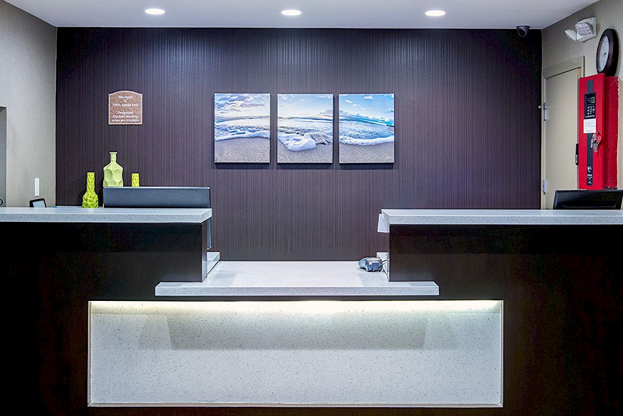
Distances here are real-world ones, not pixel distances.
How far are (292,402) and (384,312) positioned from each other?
67 cm

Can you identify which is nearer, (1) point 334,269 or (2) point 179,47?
(1) point 334,269

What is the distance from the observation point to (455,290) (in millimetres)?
3689

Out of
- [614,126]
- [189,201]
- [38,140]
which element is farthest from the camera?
[38,140]

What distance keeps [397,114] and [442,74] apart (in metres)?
0.49

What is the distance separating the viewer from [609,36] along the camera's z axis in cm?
439

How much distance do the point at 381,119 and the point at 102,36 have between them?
238 cm

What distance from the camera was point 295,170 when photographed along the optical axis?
581 centimetres

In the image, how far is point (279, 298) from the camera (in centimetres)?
352

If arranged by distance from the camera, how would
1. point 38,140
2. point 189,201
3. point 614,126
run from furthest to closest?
1. point 38,140
2. point 614,126
3. point 189,201

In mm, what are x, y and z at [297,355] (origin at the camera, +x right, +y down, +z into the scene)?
(-76, 768, 3779)

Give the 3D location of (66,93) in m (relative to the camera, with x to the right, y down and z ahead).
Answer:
(-2.01, -0.93, 5.74)

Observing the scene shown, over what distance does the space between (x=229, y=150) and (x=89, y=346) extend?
94.3 inches

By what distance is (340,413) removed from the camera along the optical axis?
3771 mm

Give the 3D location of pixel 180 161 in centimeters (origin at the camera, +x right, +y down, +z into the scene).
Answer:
(-107, -38, 579)

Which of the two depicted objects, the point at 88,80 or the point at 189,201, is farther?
the point at 88,80

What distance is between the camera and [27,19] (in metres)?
5.06

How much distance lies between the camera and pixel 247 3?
4757 millimetres

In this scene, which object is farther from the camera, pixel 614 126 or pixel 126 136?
pixel 126 136

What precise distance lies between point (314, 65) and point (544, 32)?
1.87m

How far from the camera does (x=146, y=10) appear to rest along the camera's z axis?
4.98 metres

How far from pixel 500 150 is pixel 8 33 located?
3824 mm

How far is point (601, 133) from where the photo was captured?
4.46 metres
